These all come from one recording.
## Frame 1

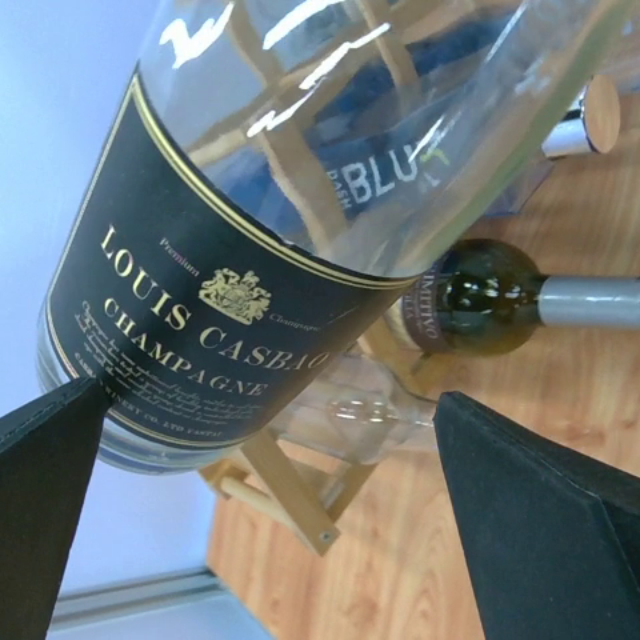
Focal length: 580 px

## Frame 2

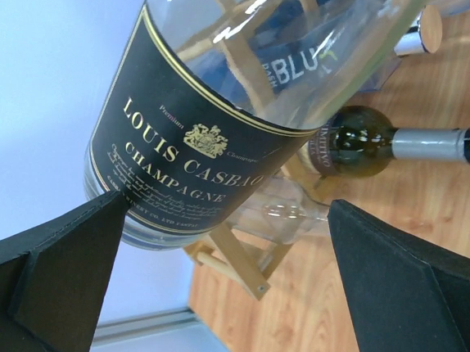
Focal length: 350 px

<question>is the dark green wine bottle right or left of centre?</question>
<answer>Right</answer>
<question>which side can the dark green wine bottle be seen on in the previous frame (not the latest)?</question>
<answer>Right</answer>
